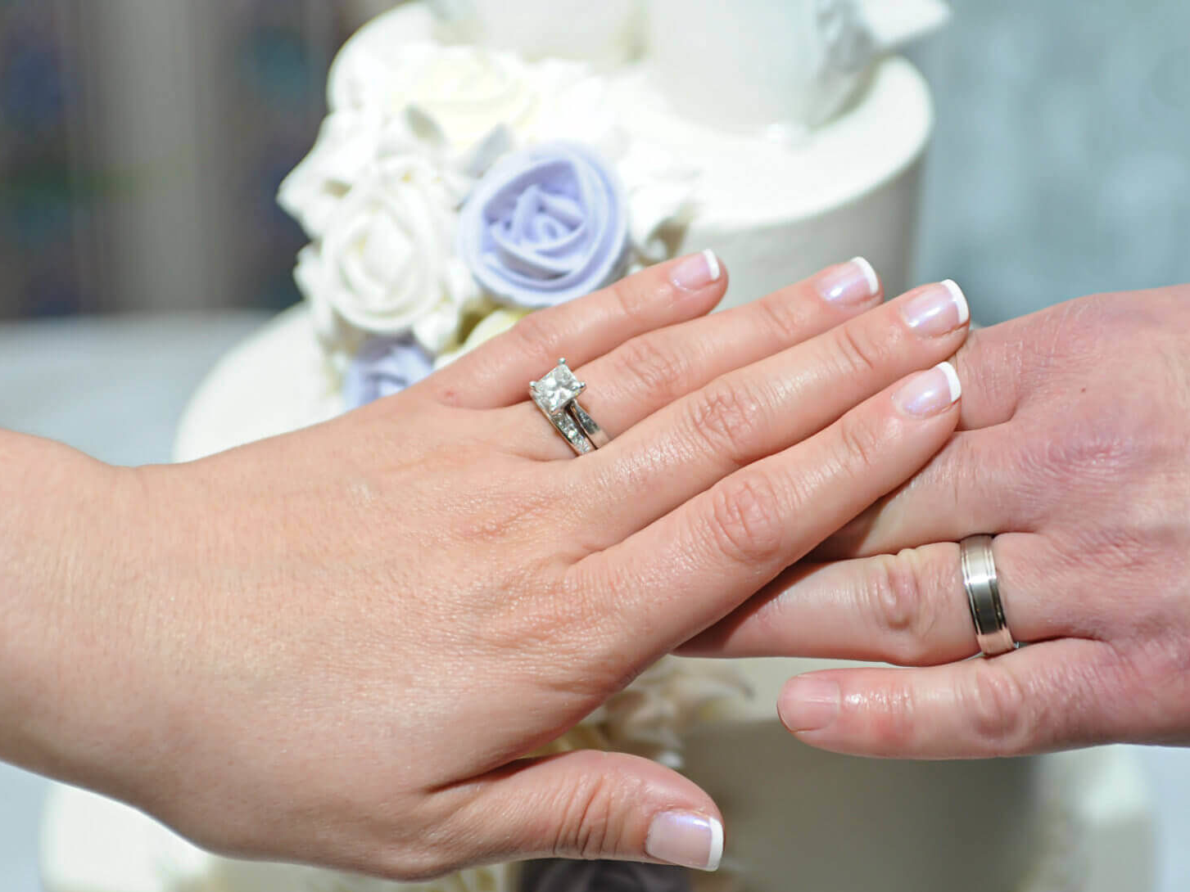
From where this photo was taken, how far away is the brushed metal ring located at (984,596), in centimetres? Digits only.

36.3

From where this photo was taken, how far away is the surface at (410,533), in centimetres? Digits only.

36.1

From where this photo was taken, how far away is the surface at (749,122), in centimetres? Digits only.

43.5

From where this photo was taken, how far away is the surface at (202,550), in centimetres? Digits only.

35.4

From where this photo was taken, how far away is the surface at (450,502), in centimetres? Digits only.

36.6

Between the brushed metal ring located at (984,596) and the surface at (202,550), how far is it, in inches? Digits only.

5.3

